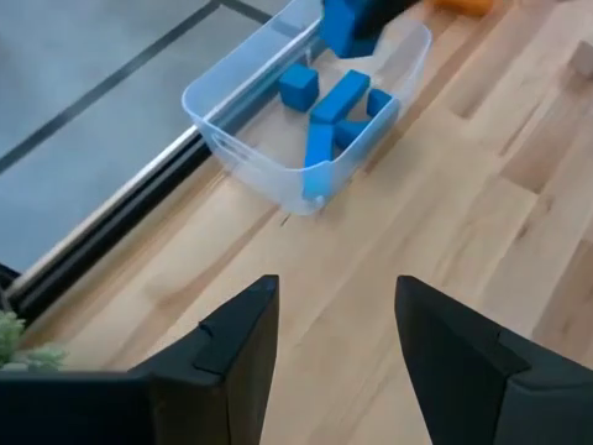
Width across the blue cube seen at 298,82, please. Reply in plain English. Approximately 4.0 cm.
